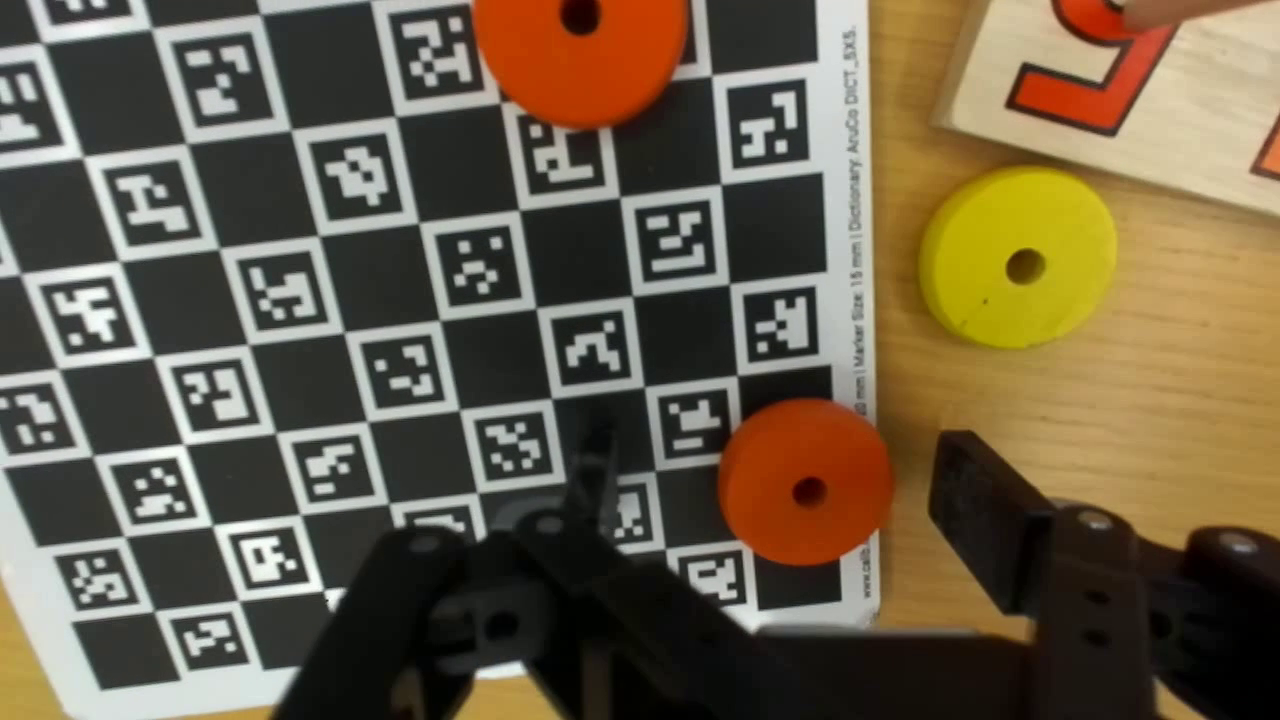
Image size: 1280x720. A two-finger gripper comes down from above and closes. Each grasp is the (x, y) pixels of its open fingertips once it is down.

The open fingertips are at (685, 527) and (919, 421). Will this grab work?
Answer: Yes

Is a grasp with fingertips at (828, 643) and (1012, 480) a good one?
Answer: No

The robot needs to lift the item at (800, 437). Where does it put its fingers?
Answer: [[678, 531], [926, 415]]

